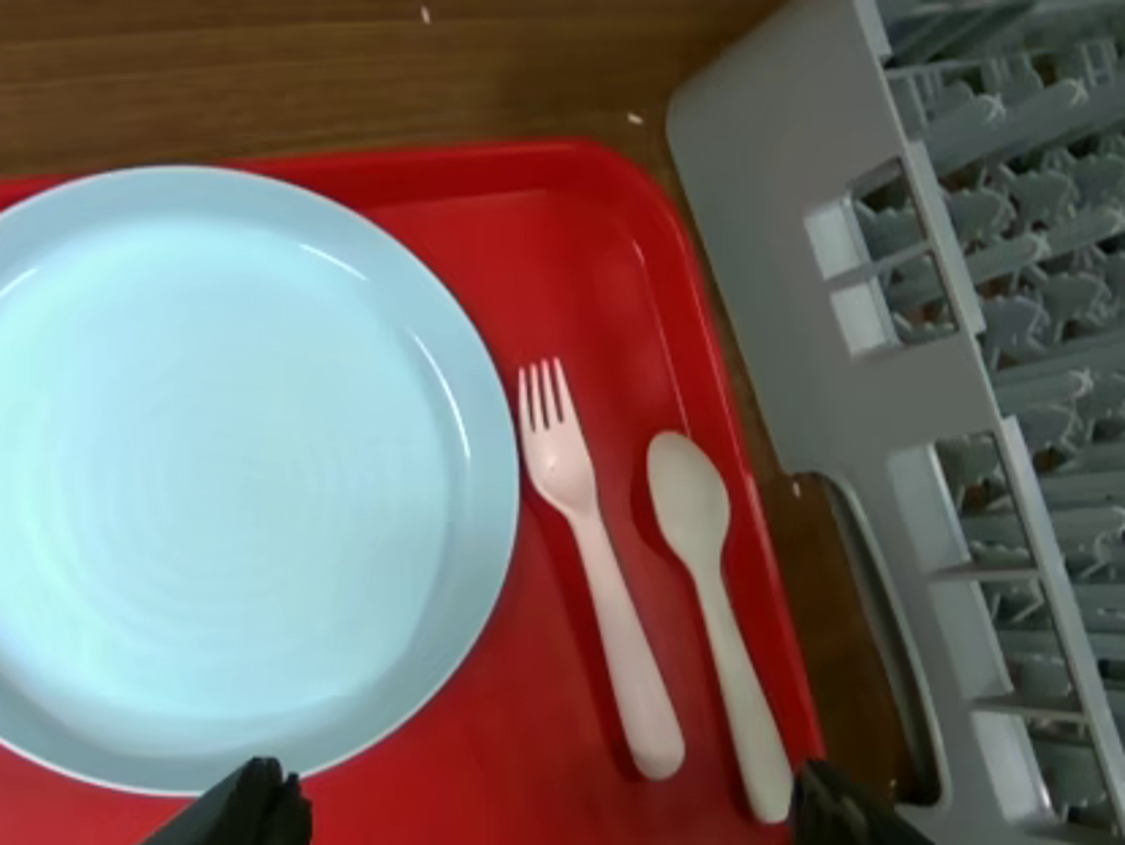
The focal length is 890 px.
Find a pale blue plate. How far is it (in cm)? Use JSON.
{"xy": [180, 444], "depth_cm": 27.1}
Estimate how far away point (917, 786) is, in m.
0.375
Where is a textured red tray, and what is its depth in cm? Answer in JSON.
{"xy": [495, 811], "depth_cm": 30.2}
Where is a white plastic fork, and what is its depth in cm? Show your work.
Location: (555, 449)
Endpoints: (528, 369), (662, 779)
Apparent size = √((662 − 528)² + (779 − 369)²) = 431 px
Physical size ≈ 15.8 cm
Distance = focal length × physical size / apparent size = 890 × 15.8 / 431 = 32.6 cm
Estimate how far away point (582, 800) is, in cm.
31.5
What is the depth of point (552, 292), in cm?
33.3
